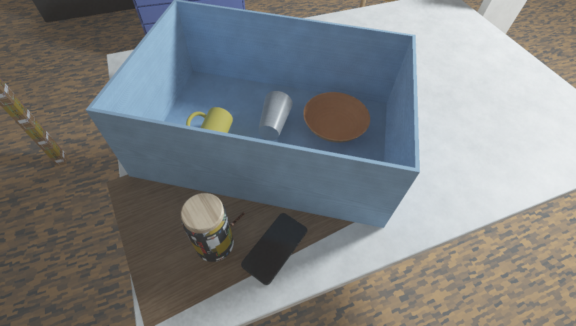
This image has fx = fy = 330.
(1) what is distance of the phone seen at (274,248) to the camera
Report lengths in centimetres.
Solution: Depth: 67.4cm.
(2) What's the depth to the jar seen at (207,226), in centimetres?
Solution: Around 54.4cm.
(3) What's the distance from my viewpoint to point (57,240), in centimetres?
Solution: That's 159.9cm.
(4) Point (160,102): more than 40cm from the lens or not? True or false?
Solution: true
